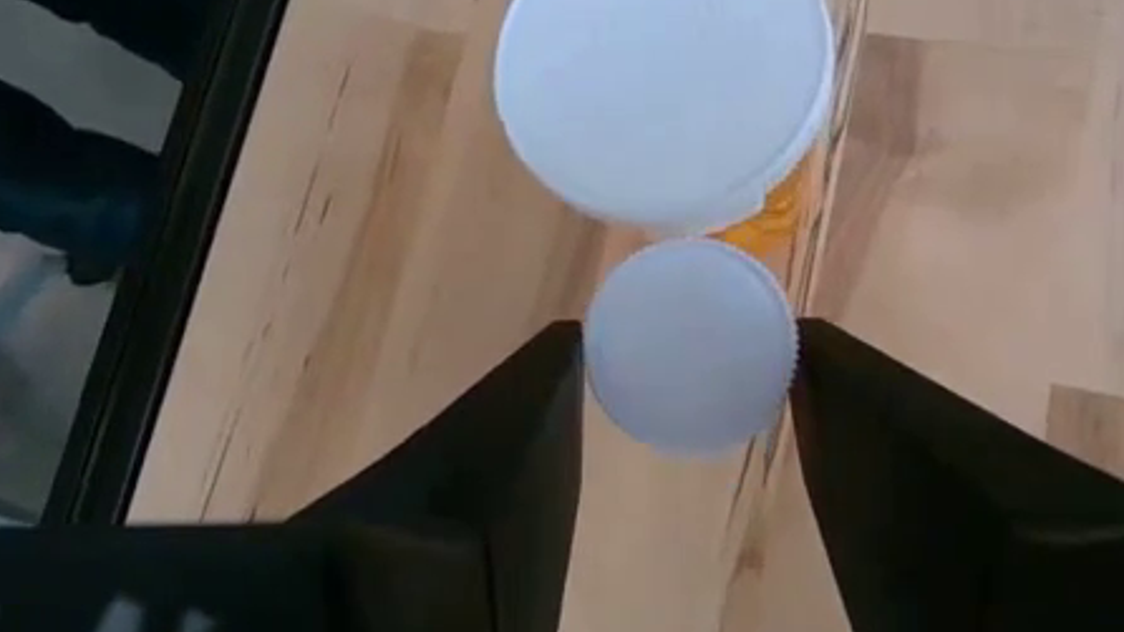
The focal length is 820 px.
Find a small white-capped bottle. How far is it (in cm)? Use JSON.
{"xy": [686, 343], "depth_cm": 9.8}
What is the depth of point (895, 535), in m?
0.074
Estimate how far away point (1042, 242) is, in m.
0.151
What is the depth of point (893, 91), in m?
0.163
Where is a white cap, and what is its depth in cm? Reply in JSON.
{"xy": [664, 59], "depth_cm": 9.8}
